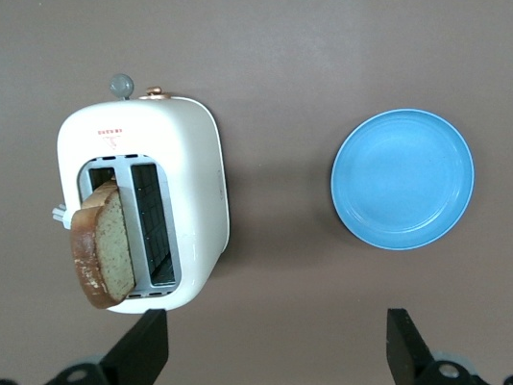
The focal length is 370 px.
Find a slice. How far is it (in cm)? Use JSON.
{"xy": [99, 239], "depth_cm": 32.2}
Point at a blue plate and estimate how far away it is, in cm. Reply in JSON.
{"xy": [402, 180], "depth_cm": 53.0}
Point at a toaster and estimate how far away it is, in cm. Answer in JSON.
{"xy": [155, 142], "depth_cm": 35.6}
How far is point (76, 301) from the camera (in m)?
0.560
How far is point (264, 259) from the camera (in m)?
0.554
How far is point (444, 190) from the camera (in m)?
0.532
